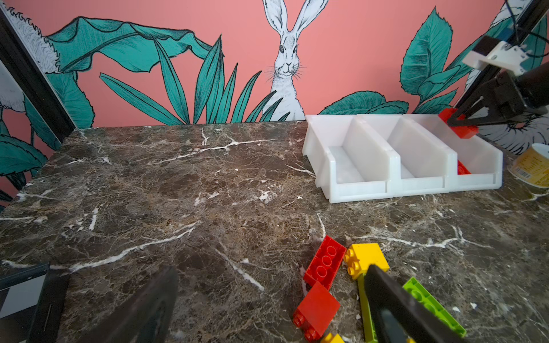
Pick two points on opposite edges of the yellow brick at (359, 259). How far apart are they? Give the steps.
True span ~ 4.8 cm
Edge pixels: (346, 263), (382, 254)
Span in pixels = sqrt((382 - 346)**2 + (263 - 254)**2) = 37 px
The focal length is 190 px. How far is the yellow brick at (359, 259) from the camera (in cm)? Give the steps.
Distance from the camera = focal length * true span / span in pixels = 190 * 4.8 / 37 = 24.6 cm
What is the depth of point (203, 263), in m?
0.260
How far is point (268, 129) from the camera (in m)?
0.508
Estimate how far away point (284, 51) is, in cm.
46.6
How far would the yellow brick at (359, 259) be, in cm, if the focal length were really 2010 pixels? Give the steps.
Distance from the camera = focal length * true span / span in pixels = 2010 * 4.8 / 37 = 260.8 cm
